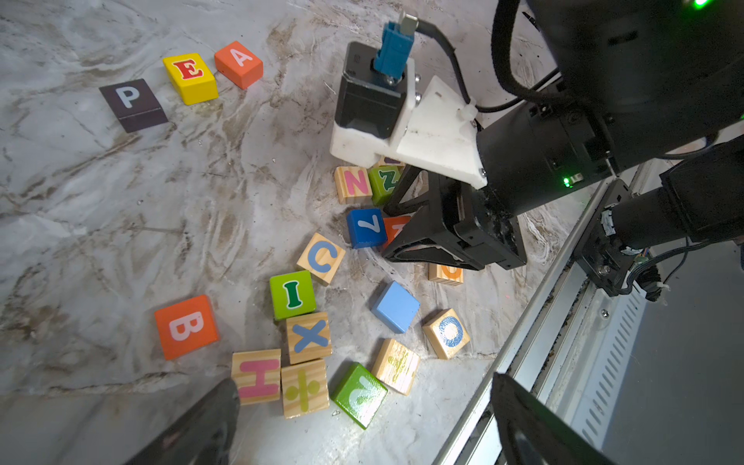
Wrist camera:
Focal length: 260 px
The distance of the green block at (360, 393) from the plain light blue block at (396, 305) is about 7 cm.
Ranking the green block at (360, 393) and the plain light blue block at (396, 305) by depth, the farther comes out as the plain light blue block.
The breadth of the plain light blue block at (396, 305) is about 3 cm.
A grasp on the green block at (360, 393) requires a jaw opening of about 3 cm.
